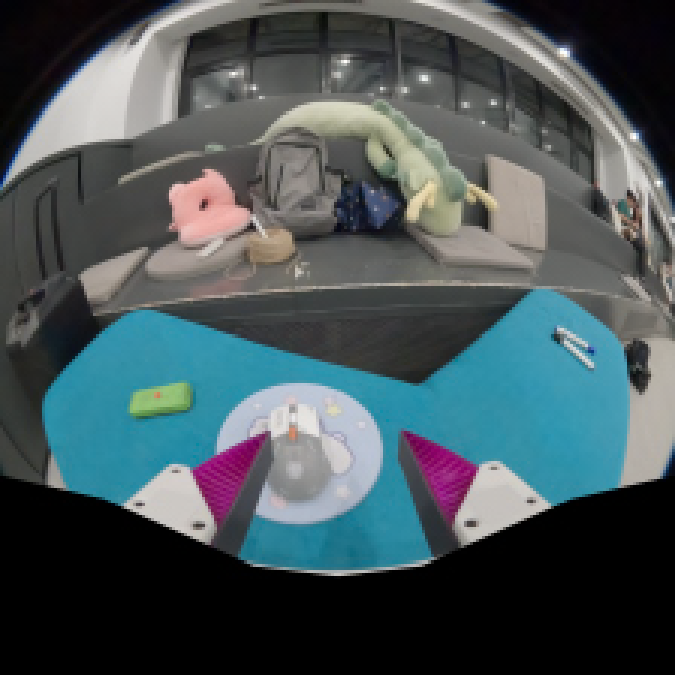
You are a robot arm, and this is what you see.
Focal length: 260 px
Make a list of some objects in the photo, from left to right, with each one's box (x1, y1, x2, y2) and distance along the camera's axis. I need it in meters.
- green case: [130, 383, 193, 419]; 0.312 m
- gray cushion: [145, 232, 250, 280]; 0.706 m
- pink neck pillow: [169, 169, 250, 247]; 0.864 m
- gray backpack: [250, 127, 341, 238]; 0.823 m
- green dinosaur plush toy: [253, 99, 497, 238]; 0.743 m
- gray computer mouse: [268, 404, 334, 500]; 0.234 m
- dark blue bag: [334, 181, 404, 232]; 0.908 m
- gray cushion: [407, 226, 533, 271]; 0.856 m
- gray cushion: [485, 154, 548, 250]; 1.028 m

